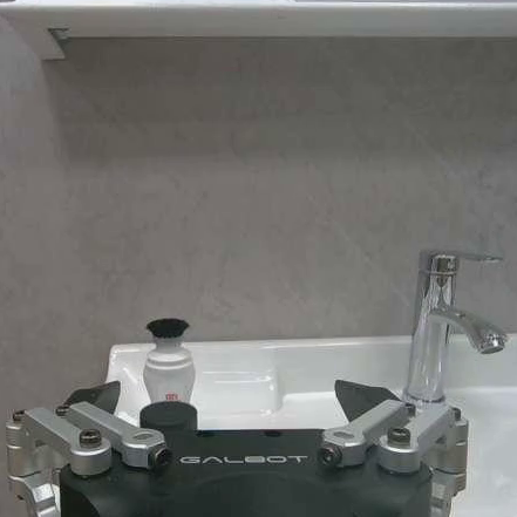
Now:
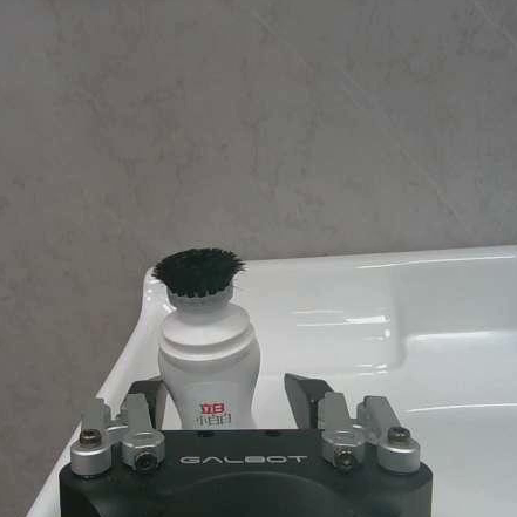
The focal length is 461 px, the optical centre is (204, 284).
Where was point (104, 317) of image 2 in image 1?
[74, 381]
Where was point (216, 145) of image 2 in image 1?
[164, 266]
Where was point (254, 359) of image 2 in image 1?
[194, 375]
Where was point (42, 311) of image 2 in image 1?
[25, 376]
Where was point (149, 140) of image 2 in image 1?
[121, 259]
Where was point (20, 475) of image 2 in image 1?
out of view
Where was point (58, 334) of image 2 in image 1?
[34, 395]
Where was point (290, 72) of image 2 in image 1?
[212, 227]
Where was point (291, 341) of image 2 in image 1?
[209, 396]
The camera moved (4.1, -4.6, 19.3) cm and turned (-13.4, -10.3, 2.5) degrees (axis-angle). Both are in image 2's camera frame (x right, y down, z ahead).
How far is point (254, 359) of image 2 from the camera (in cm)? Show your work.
In image 1: (194, 375)
Lens distortion: small
With the camera's turn undone = (194, 375) rotated by (13.4, 10.3, -2.5) degrees = (279, 265)
Disparity in y = 265 - 359 = -94 px
Pixels from centre = 265 - 284 = -19 px
Depth = (focal length * move down - pixels from centre * move ahead) / disparity = (461 * (-4.6) - (-19) * 19.3) / (-94) = (-2120.6 - (-366.7)) / (-94) = -1753.9 / (-94) = 18.7 cm
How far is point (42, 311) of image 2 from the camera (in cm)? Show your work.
In image 1: (25, 376)
Lens distortion: small
With the camera's turn undone = (25, 376) rotated by (13.4, 10.3, -2.5) degrees = (119, 270)
Disparity in x = 119 - 42 = 77 px
Pixels from centre = 119 - 204 = -85 px
Depth = (focal length * move right - pixels from centre * move ahead) / disparity = (461 * 4.1 - (-85) * 19.3) / 77 = (1890.1 - (-1640.5)) / 77 = 3530.6 / 77 = 45.9 cm
